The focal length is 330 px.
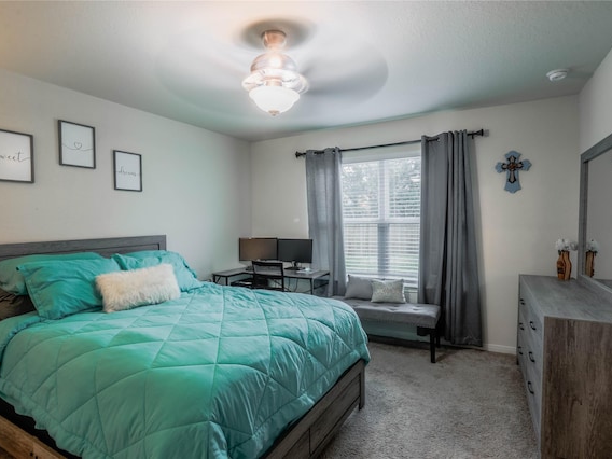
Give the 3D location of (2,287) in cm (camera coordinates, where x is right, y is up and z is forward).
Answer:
(-208, -39, 235)

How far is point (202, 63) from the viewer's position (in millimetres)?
2401

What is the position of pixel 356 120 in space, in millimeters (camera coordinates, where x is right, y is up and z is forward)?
(584, 1267, 3832)

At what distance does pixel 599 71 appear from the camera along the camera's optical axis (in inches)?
95.6

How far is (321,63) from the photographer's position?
2.41m

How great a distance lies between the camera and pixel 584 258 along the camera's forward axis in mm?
2496

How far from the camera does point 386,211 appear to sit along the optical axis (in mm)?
4001

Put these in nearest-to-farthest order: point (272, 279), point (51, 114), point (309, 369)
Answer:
1. point (309, 369)
2. point (51, 114)
3. point (272, 279)

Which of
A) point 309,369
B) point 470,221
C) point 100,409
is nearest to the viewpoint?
point 100,409

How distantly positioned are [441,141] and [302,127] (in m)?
1.66

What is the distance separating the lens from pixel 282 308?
2311mm

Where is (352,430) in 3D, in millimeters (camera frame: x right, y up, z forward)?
(315, -1341, 2210)

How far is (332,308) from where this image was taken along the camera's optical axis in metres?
2.40

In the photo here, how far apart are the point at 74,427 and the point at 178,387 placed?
547mm

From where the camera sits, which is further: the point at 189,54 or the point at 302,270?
the point at 302,270

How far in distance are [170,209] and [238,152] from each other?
1.40 m

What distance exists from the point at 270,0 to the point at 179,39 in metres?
0.71

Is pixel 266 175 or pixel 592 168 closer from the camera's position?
pixel 592 168

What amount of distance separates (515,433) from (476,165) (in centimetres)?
244

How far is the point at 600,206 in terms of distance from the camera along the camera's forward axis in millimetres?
2270

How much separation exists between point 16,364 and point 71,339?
0.40 m

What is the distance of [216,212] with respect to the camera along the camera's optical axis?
438cm

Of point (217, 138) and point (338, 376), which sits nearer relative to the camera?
point (338, 376)
